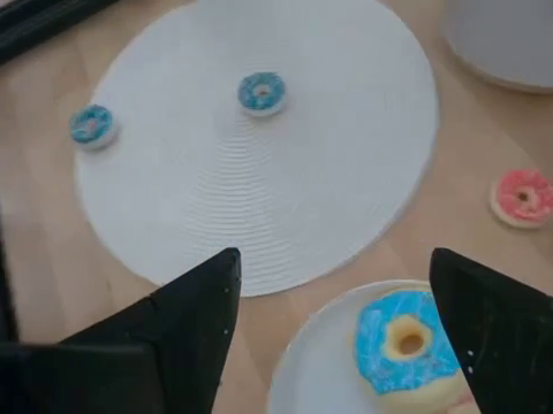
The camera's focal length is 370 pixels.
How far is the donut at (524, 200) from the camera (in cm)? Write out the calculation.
True size ≈ 4.6 cm
Edges: (524, 170), (524, 228)
Size in pixels = 228 − 170 = 58 px
Depth = focal length × true size ÷ size in pixels = 370 × 4.6 ÷ 58 = 29.3 cm
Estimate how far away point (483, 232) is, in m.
0.297
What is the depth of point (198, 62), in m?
0.417
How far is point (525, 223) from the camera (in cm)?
28.4
